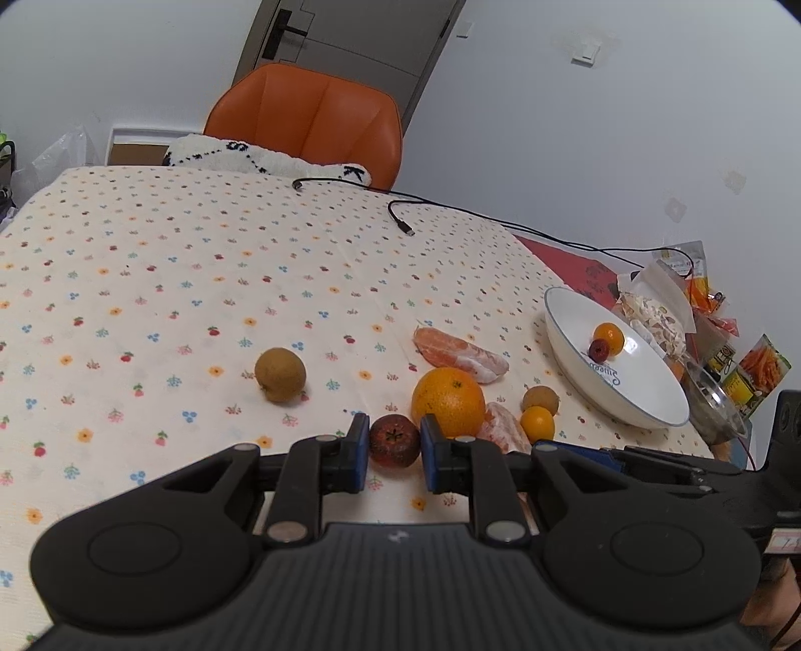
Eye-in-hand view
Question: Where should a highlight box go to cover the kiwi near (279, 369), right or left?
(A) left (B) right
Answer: A

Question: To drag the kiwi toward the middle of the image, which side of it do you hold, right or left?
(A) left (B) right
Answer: B

